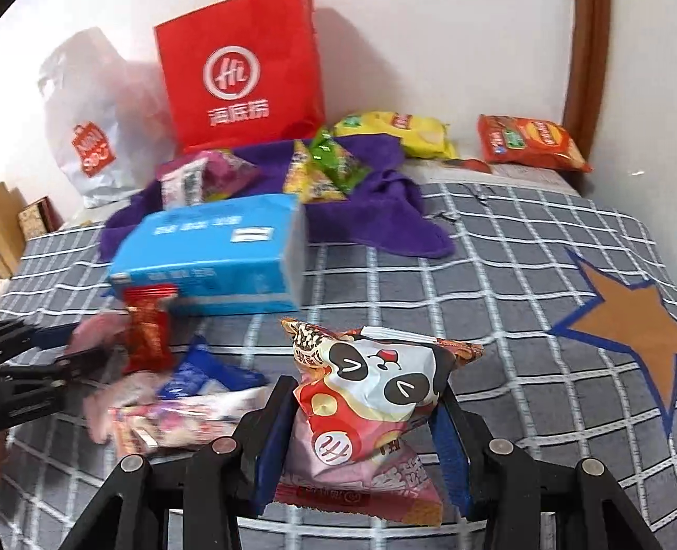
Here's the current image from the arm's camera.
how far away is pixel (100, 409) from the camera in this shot It's roughly 154 mm from the lens.
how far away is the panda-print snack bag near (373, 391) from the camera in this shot It's roughly 86 mm from the lens.
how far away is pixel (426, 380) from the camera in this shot It's roughly 89 mm from the lens.
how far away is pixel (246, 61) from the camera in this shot It's roughly 364 mm from the lens.
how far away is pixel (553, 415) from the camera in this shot It's roughly 139 mm from the lens.
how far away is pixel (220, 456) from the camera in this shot It's roughly 68 mm from the lens.
